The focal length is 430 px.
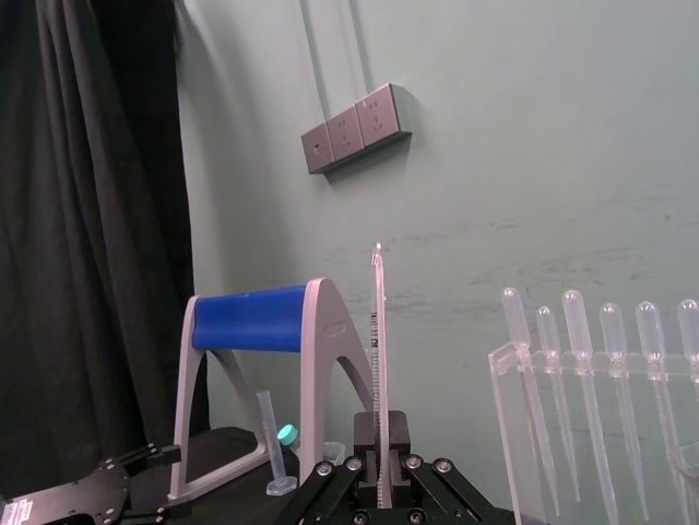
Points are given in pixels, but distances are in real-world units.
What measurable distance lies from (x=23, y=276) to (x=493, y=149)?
1.13 meters

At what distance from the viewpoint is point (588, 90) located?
56.6 centimetres

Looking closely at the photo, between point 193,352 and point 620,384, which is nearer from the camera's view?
point 620,384

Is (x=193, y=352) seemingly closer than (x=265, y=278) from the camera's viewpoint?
Yes

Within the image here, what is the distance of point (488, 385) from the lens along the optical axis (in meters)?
0.74

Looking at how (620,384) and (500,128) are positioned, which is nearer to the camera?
(620,384)

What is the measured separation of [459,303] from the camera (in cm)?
76.0

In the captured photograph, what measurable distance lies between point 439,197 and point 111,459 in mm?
605

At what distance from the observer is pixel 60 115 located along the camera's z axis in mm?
1014

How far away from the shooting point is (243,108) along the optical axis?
1.14m

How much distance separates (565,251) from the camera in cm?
61.8

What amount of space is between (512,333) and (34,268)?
3.860ft

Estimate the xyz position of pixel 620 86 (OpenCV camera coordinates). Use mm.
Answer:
(338, -231, 540)

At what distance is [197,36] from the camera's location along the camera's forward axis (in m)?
1.25

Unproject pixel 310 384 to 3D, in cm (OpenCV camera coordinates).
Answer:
(-4.1, 10.9, 40.9)

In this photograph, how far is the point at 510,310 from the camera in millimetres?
351

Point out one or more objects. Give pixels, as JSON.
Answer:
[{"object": "scaled rod", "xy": [379, 350]}]

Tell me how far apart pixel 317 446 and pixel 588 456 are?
41.7 cm
